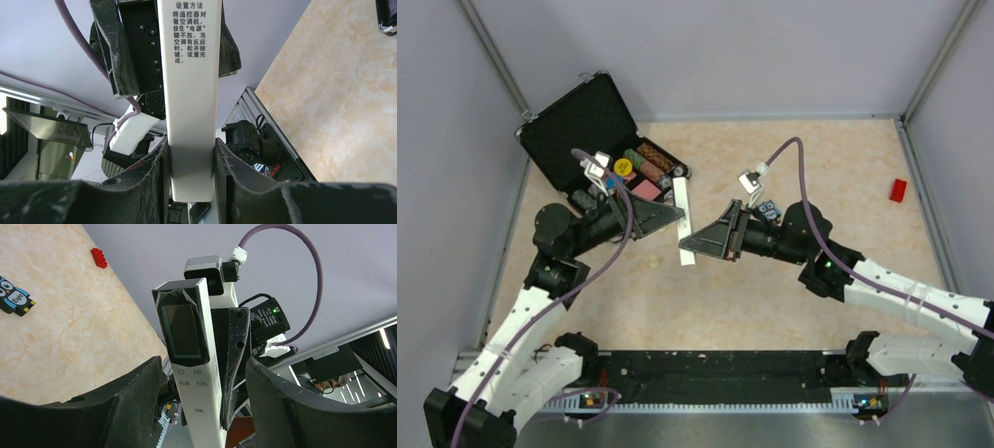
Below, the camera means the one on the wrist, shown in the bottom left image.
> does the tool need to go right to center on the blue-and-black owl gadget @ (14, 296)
No.
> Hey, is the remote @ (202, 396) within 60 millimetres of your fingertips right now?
Yes.
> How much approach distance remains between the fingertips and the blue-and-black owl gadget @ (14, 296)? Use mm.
About 220 millimetres.
